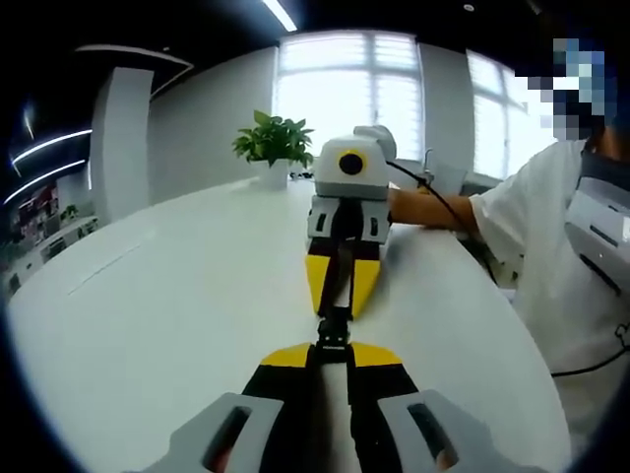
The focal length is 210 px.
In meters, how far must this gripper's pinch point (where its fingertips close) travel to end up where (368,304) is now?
0.063

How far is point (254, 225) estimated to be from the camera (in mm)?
367

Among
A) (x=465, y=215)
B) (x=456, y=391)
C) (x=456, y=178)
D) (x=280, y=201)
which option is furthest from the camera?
(x=456, y=178)

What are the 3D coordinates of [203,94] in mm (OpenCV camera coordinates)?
(-1669, -2132, 1920)

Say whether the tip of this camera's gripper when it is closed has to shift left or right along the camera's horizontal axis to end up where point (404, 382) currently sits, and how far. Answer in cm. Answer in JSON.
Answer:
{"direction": "right", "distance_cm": 3.3}

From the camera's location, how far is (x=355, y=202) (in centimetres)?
22.7

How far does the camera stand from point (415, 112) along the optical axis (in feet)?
6.013

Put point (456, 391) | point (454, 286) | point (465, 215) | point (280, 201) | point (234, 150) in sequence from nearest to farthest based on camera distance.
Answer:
point (456, 391)
point (454, 286)
point (465, 215)
point (280, 201)
point (234, 150)

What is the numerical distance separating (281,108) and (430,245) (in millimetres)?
2498

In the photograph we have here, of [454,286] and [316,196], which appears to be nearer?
[454,286]

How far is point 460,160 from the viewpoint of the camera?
1.873 m

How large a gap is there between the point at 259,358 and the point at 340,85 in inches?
101.61

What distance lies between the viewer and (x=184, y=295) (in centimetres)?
17.3

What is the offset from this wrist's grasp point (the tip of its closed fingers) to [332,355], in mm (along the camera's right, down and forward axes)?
(8, 18, -2)

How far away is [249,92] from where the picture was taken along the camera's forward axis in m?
1.907

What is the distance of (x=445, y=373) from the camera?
0.096 m

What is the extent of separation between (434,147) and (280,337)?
2461 mm

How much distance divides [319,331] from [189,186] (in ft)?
10.546

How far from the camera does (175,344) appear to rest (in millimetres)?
117

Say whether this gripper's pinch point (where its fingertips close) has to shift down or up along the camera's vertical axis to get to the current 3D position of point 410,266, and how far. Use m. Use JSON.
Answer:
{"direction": "up", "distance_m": 0.030}

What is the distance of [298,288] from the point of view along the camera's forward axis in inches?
7.68

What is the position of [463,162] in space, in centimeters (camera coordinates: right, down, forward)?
(160.1, -100.0, 187.3)

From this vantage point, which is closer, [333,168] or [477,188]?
[333,168]

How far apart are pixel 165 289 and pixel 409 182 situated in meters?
2.427

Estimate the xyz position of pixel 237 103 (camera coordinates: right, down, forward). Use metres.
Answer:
(-1.077, -1.799, 1.978)

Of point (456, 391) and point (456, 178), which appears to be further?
point (456, 178)

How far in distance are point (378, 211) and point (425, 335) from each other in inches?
5.20
